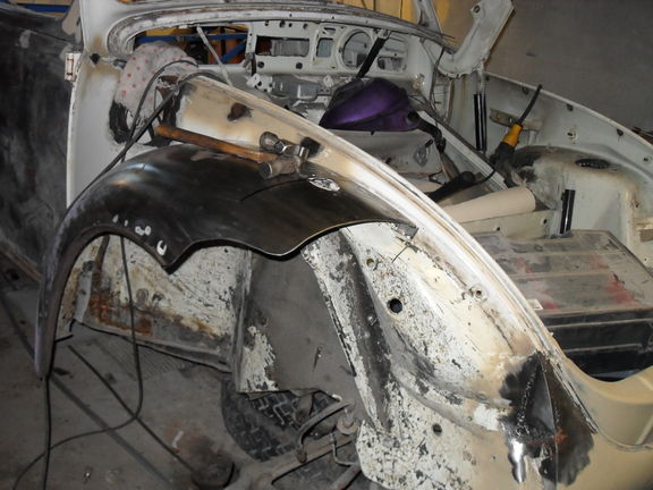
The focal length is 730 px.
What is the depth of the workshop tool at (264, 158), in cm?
143.6
